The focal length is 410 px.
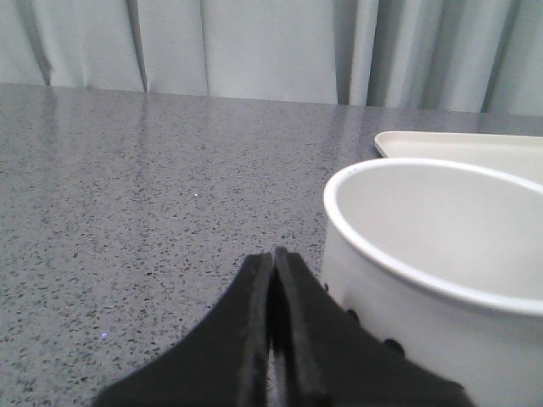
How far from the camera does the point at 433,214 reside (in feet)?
0.60

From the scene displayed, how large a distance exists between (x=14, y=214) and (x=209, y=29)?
0.36 metres

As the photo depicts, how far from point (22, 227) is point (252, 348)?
248 millimetres

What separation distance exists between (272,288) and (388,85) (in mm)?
546

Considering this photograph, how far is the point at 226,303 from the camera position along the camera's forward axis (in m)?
0.09

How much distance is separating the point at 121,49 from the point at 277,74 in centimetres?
20.9

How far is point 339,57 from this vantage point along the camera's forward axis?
0.57 metres

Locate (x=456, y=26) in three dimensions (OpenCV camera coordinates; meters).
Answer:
(0.251, -0.215, 0.570)

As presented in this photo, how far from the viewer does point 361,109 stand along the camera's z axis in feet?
1.89

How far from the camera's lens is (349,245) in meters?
0.12

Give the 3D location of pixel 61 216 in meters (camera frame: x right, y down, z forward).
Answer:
(-0.140, 0.021, 0.279)

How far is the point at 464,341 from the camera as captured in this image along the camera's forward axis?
104 millimetres

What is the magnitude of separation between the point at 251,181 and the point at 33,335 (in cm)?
19.5

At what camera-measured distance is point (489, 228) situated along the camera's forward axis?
0.571 feet

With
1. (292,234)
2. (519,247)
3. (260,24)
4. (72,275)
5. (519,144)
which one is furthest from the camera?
(260,24)

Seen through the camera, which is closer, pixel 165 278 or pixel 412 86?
pixel 165 278

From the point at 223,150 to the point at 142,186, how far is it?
0.10 m

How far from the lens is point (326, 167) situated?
1.254 feet

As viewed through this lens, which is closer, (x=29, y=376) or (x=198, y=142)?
(x=29, y=376)

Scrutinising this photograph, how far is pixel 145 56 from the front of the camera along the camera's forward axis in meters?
0.56

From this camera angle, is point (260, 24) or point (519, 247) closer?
point (519, 247)

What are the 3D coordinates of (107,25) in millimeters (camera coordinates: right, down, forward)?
(-213, -205, 542)

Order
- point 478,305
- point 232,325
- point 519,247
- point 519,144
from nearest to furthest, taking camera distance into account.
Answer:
point 232,325 → point 478,305 → point 519,247 → point 519,144
